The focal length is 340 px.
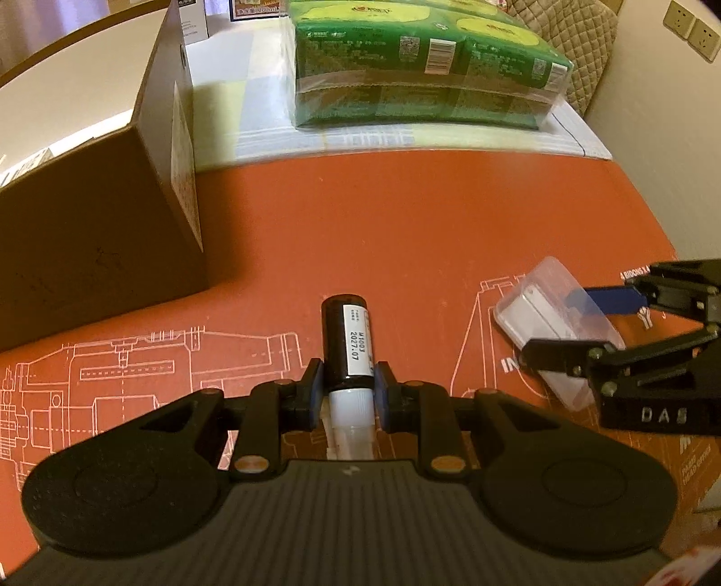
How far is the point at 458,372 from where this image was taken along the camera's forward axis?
178mm

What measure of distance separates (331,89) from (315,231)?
11.8cm

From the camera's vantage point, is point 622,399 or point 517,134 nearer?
point 622,399

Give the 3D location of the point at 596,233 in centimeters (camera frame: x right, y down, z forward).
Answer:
(22.5, -4.8, 24.4)

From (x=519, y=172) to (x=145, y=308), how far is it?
31.7 cm

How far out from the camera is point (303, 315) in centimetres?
18.7

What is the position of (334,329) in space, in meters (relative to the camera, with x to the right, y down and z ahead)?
(-0.007, 0.020, 0.154)

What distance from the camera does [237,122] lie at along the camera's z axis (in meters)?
0.26

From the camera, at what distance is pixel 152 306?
179mm

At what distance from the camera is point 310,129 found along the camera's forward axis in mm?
263

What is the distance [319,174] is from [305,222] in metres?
0.05

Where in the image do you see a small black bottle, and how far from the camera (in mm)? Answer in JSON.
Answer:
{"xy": [345, 334], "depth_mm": 152}

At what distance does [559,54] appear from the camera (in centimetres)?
23.0

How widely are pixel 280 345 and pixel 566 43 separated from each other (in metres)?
0.86

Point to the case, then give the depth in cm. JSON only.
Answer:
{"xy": [536, 311], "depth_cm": 17.8}

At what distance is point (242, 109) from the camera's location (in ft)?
0.90

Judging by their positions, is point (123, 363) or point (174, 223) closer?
point (174, 223)

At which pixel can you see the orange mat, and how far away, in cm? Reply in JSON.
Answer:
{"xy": [406, 226], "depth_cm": 22.4}

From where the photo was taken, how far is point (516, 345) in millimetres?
179

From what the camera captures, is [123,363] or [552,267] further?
[552,267]
